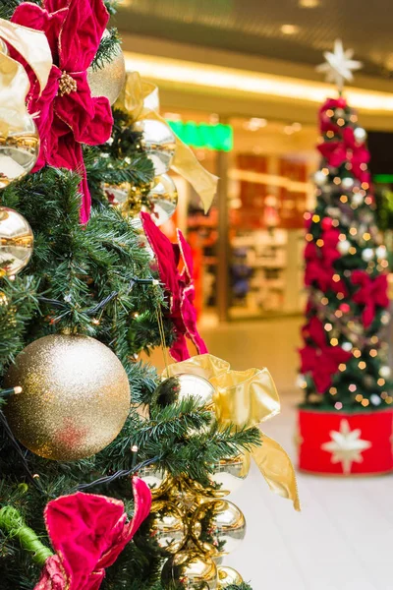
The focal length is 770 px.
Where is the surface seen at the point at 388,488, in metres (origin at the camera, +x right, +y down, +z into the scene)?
(1.04, 1.04, 4.18)

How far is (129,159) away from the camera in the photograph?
1374 millimetres

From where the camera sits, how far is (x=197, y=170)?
1.48 metres

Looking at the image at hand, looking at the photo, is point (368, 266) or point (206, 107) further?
point (206, 107)

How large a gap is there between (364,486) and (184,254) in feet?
10.8

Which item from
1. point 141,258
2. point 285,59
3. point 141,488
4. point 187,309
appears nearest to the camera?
point 141,488

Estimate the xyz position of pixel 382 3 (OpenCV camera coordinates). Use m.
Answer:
(1.67, -2.62, 6.96)

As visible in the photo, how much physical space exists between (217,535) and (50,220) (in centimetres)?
53

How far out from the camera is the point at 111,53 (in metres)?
1.14

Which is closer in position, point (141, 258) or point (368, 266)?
point (141, 258)

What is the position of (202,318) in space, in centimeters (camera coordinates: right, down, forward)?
(8, 30, 1000)

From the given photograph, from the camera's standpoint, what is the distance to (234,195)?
1030cm

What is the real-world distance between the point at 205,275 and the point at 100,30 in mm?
9067

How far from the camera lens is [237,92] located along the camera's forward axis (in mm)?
8977

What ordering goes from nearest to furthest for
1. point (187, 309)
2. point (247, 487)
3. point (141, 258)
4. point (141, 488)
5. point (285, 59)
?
point (141, 488) < point (141, 258) < point (187, 309) < point (247, 487) < point (285, 59)

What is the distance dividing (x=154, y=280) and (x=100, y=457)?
0.82 ft

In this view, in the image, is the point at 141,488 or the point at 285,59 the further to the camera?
the point at 285,59

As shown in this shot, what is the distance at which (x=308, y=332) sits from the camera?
4496mm

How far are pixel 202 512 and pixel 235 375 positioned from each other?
21cm

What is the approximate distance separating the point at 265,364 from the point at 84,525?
25.6 ft

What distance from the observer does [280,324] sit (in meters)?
10.8

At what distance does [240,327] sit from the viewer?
10266 mm

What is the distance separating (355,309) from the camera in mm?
4406
